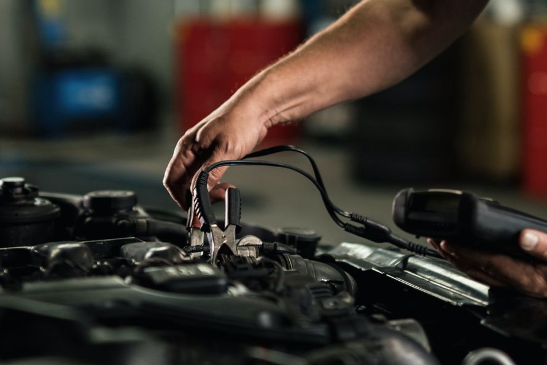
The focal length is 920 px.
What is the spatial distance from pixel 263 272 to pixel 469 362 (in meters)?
0.28

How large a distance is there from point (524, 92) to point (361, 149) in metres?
1.03

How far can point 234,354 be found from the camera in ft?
2.63

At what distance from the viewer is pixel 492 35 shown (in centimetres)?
562

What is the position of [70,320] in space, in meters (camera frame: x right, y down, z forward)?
(-0.16, 0.11, 0.74)

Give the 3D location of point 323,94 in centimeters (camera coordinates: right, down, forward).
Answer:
(8, -15, 154)

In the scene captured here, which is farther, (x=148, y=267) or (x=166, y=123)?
(x=166, y=123)

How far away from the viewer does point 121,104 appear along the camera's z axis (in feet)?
27.5

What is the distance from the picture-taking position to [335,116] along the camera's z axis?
732 cm

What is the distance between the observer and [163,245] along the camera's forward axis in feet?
3.51

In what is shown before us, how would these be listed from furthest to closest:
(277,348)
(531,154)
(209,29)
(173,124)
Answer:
(173,124)
(209,29)
(531,154)
(277,348)

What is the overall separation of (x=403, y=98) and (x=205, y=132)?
4260 millimetres

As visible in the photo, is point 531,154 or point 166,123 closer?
point 531,154

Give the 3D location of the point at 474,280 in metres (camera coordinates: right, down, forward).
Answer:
(0.25, 0.12, 1.16)

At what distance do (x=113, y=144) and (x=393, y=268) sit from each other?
681cm

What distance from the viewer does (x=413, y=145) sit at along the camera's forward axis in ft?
18.3

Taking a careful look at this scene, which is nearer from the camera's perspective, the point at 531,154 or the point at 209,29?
the point at 531,154

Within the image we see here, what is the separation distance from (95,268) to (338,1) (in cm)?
650

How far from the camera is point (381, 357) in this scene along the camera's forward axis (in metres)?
0.86

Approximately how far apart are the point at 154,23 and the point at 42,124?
7.48 feet

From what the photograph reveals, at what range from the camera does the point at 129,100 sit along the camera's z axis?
8549mm

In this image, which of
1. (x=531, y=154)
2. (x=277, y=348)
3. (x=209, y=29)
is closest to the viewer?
(x=277, y=348)

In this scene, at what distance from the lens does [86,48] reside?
842 centimetres
